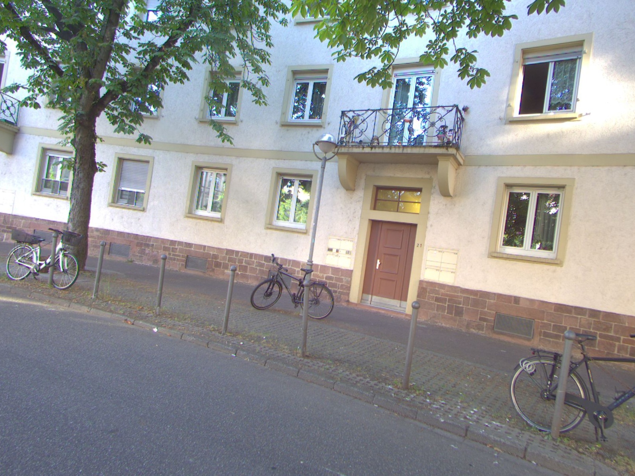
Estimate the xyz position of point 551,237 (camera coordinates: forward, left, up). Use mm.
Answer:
(8628, -5273, 16)

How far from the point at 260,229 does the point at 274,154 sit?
2216 millimetres

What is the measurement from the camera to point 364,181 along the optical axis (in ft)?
34.9

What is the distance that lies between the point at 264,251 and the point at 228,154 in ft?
10.7

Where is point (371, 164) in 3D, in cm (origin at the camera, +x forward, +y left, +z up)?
(1060, -146, 191)

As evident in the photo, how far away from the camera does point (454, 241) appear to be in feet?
30.4

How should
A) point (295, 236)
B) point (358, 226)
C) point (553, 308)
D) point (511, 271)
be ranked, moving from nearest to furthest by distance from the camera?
point (553, 308), point (511, 271), point (358, 226), point (295, 236)

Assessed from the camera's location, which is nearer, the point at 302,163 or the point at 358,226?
the point at 358,226

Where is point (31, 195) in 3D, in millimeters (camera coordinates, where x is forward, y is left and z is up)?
(14311, 10059, 1434)

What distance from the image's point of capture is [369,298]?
1047 centimetres

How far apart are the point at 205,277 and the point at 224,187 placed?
277cm

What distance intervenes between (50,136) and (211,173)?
19.8ft

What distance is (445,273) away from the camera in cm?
929

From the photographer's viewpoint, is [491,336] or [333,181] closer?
[491,336]

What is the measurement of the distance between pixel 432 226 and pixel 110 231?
10665 mm

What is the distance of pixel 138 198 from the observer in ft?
45.1

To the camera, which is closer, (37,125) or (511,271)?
(511,271)

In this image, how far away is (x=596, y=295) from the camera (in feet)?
24.8

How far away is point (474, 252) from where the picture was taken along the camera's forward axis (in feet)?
29.5

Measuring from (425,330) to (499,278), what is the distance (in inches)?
80.0

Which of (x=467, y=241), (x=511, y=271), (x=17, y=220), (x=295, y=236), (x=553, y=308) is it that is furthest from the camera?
(x=17, y=220)

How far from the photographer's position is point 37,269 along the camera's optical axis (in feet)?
26.1

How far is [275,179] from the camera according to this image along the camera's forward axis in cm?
1185
